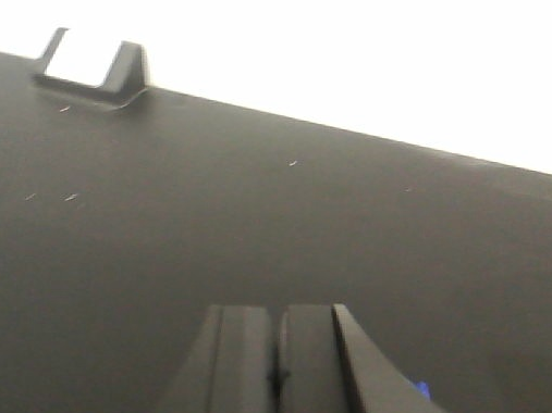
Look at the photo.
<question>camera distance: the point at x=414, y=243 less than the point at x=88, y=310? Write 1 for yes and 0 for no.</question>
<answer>0</answer>
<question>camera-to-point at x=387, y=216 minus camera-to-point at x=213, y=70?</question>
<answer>around -16.6cm</answer>
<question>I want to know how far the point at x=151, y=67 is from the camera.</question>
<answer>around 85.4cm</answer>
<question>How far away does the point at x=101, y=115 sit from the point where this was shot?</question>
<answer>around 78.4cm</answer>
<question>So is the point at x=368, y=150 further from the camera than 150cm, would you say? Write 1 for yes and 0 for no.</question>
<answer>0</answer>
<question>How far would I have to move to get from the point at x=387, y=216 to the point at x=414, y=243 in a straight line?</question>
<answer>around 5.3cm</answer>
